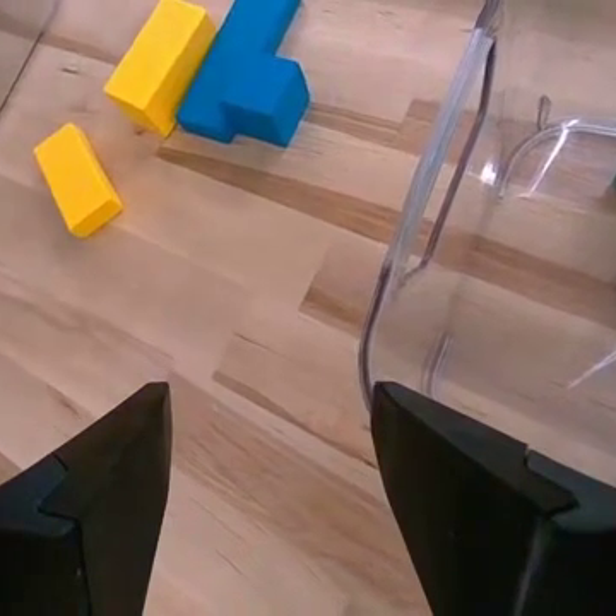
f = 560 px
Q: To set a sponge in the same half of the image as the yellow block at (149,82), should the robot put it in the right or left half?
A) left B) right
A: A
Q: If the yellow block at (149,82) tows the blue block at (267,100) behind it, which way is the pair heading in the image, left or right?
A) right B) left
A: B
